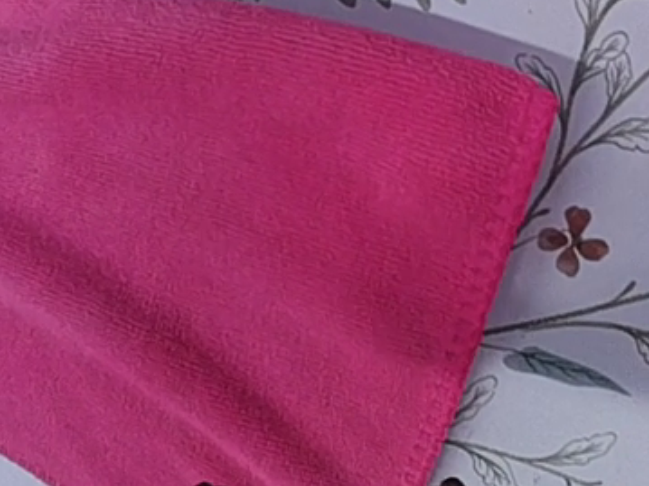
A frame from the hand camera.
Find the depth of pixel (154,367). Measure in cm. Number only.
14.6
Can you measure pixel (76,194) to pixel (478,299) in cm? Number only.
9.9
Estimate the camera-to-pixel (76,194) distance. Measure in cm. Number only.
14.7
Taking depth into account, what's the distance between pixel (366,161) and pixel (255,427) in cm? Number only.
6.8
